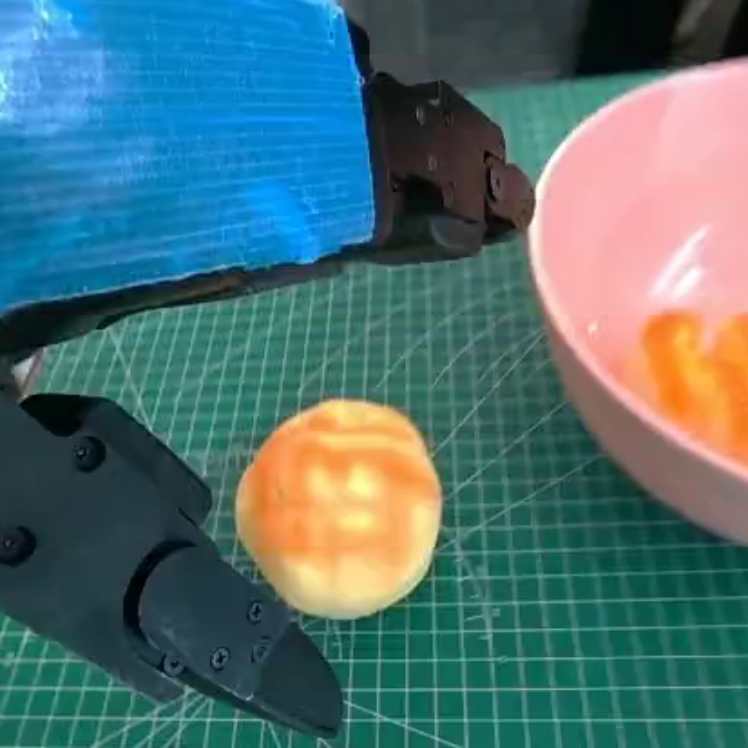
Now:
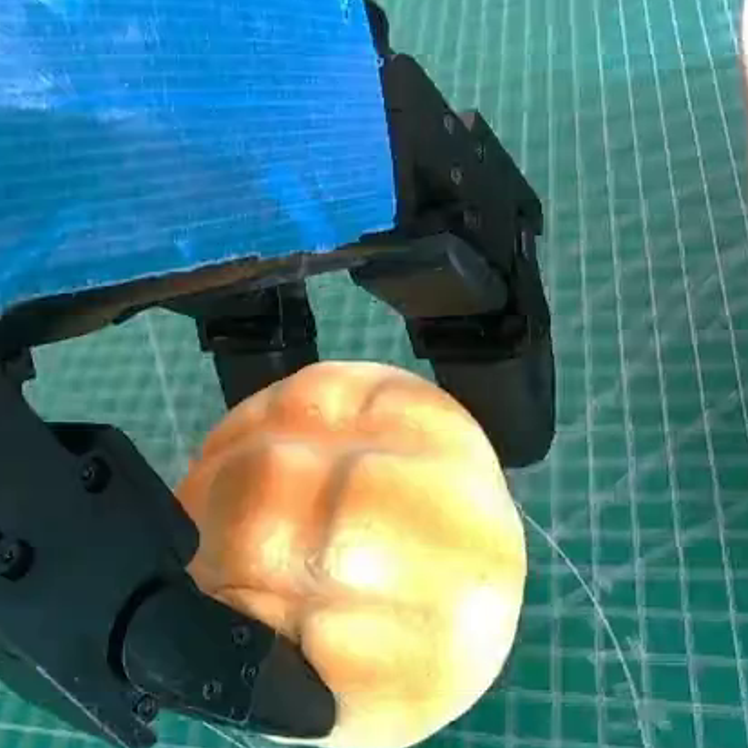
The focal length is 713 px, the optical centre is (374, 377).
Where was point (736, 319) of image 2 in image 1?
[544, 372]
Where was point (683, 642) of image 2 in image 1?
[509, 568]
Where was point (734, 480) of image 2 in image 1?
[540, 472]
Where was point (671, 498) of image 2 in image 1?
[503, 484]
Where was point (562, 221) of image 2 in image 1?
[435, 302]
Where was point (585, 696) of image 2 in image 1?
[451, 603]
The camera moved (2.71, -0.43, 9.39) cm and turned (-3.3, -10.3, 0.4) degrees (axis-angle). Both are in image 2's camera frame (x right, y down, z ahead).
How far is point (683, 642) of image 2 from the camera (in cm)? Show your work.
Match in image 1: (509, 568)
Lens distortion: small
Without the rotation = (509, 568) rotated by (3.3, 10.3, -0.4) degrees = (646, 532)
Shift in y = 532 − 642 = -110 px
Pixels from centre = 532 − 377 = 155 px
Depth = (focal length × move down − pixels from centre × move ahead) / shift = (713 × (-0.43) − 155 × 9.39) / (-110) = (-306.59 − 1455.45) / (-110) = -1762.04 / (-110) = 16.0 cm
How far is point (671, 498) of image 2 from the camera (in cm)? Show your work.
Match in image 1: (503, 484)
Lens distortion: small
Without the rotation = (503, 484) rotated by (3.3, 10.3, -0.4) degrees = (641, 445)
Shift in y = 445 − 498 = -53 px
Pixels from centre = 445 − 377 = 68 px
Depth = (focal length × move down − pixels from centre × move ahead) / shift = (713 × (-0.43) − 68 × 9.39) / (-53) = (-306.59 − 638.52) / (-53) = -945.11 / (-53) = 17.8 cm
